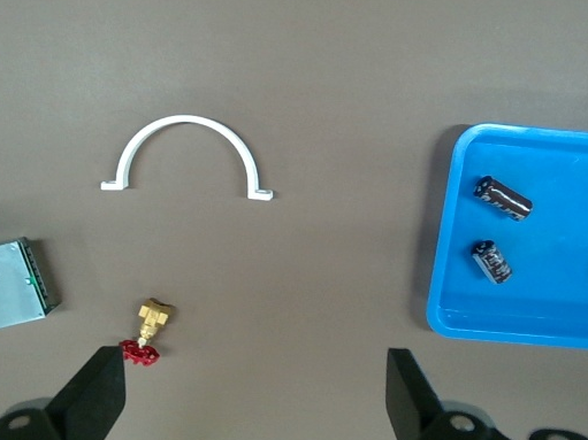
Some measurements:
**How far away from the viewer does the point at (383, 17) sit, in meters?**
around 0.499 m

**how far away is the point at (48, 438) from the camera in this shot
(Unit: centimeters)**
around 9.9 cm

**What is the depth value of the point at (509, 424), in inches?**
around 24.6 in

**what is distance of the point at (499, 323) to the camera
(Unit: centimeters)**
around 56.9 cm

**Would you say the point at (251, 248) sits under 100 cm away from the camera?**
yes

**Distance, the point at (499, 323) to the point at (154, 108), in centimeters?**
around 49.9 cm

